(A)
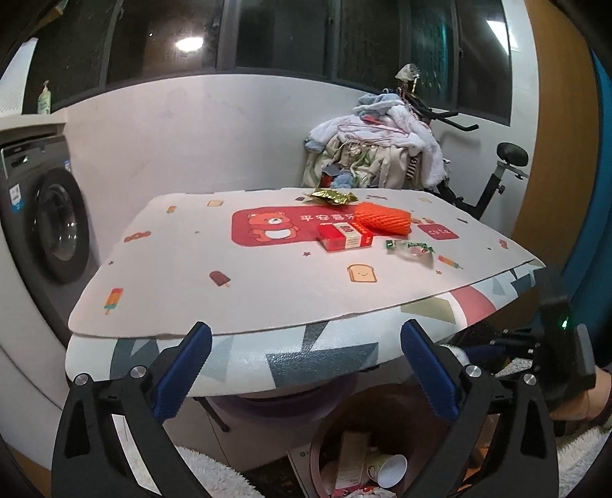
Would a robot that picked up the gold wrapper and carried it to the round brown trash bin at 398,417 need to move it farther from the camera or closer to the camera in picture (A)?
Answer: closer
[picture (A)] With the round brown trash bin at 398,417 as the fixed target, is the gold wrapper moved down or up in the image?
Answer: down
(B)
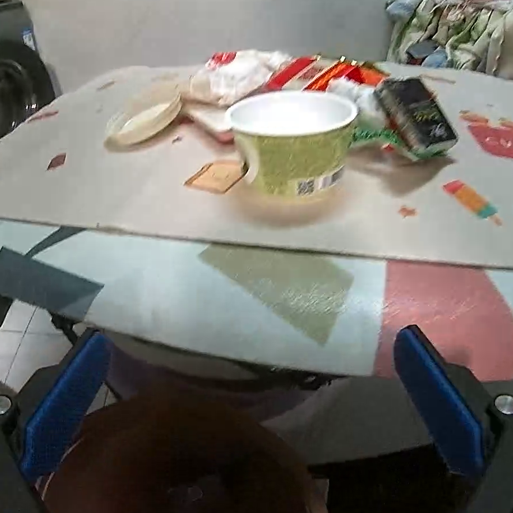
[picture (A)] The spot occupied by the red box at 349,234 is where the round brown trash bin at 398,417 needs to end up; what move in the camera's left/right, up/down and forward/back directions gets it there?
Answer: left 10.9 cm; up 35.7 cm; forward 4.0 cm
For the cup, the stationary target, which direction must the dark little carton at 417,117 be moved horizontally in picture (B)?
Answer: left
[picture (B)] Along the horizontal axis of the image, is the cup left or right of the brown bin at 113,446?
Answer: right
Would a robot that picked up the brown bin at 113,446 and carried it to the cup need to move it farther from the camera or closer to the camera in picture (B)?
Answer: closer
